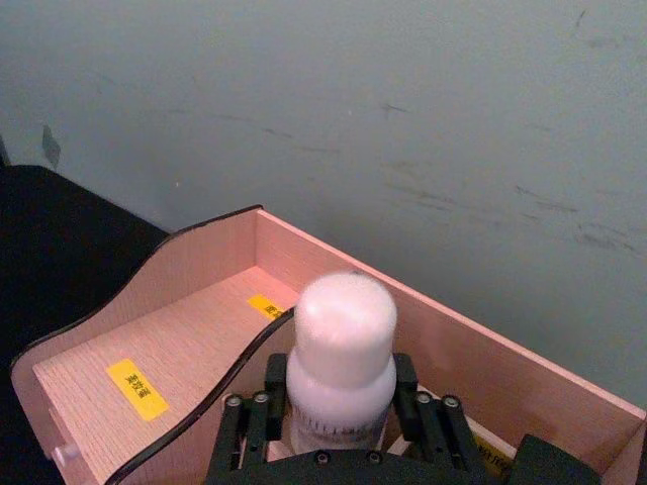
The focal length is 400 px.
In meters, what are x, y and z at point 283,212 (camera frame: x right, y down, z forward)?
(-0.038, -0.031, 0.411)

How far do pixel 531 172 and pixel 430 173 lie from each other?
0.070 meters

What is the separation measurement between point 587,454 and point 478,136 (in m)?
0.195

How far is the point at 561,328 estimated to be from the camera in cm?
29.0

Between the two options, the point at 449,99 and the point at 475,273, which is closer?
the point at 449,99

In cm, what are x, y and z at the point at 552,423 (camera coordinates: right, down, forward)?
(12.0, 9.4, 20.4)

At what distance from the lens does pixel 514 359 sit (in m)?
0.208

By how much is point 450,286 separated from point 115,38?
46.3 cm

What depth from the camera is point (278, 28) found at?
33.0 cm

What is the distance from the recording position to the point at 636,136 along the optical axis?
224 millimetres

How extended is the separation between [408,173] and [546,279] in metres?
0.126

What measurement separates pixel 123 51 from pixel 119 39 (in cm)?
1.2

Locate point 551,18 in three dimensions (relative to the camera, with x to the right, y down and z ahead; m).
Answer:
(0.132, -0.128, 0.225)

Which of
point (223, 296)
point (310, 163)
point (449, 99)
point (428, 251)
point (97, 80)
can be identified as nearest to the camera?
point (449, 99)

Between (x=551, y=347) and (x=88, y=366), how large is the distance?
0.321m

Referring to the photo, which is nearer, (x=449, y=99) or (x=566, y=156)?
(x=566, y=156)

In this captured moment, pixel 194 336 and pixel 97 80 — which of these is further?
pixel 97 80

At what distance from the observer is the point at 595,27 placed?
0.216 meters

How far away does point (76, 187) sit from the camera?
0.649 meters

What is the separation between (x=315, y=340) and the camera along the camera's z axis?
0.407 feet

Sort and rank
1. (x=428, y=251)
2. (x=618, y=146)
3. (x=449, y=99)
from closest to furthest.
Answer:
(x=618, y=146), (x=449, y=99), (x=428, y=251)

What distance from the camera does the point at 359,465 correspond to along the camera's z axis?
101 millimetres

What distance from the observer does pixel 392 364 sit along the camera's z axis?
0.472 ft
